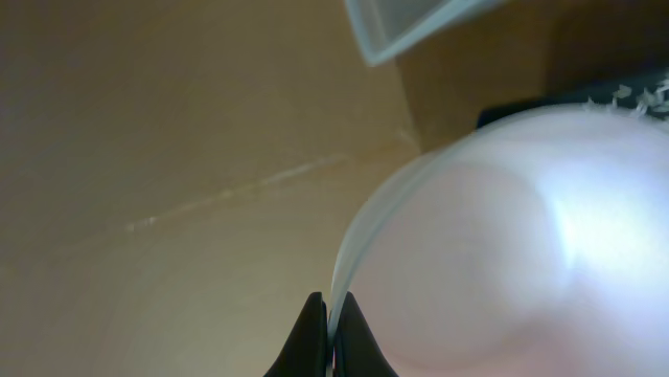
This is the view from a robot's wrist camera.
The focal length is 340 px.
The range from the camera to the spot at pixel (x=56, y=260) is 19.8 inches.
In camera coordinates, the spot at pixel (x=189, y=337) has a depth of 21.3 inches.
The spot at pixel (x=290, y=103) sits deeper in the scene than the spot at pixel (x=498, y=239), by 14.5 inches.
The spot at pixel (x=596, y=48) has a depth from the camera of 6.8 inches.
Relative to the camera, the spot at pixel (x=168, y=298) sits at a depth of 20.8 inches.
The picture puts the spot at pixel (x=392, y=36) at a depth of 9.0 inches.
The 3D distance between the spot at pixel (x=392, y=36) and the spot at pixel (x=596, y=48) comes to 4.5 inches.
